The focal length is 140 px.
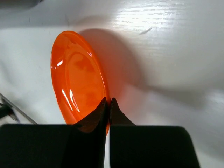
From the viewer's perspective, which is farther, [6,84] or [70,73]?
[6,84]

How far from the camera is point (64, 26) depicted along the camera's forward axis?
202 mm

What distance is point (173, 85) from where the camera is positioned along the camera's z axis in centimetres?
13.6

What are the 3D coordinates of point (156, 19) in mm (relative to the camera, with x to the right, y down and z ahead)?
(37, -57, 123)

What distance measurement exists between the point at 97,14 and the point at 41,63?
198 millimetres

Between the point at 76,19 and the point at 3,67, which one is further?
the point at 3,67

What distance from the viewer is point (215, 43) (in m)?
0.104

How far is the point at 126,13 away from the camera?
0.137 metres

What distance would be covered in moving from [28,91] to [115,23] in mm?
390

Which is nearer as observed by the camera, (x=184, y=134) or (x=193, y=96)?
(x=184, y=134)

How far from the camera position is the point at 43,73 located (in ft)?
1.003

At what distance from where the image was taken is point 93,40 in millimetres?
179

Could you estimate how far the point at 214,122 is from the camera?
126 mm

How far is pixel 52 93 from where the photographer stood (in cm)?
31.5

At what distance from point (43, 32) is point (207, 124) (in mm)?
278

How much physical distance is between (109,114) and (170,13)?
0.317 feet

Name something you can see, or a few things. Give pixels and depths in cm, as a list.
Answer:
- small orange plate [77, 78]: 21.4 cm

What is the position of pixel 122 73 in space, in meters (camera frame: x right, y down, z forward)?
(0.009, -0.011, 0.169)
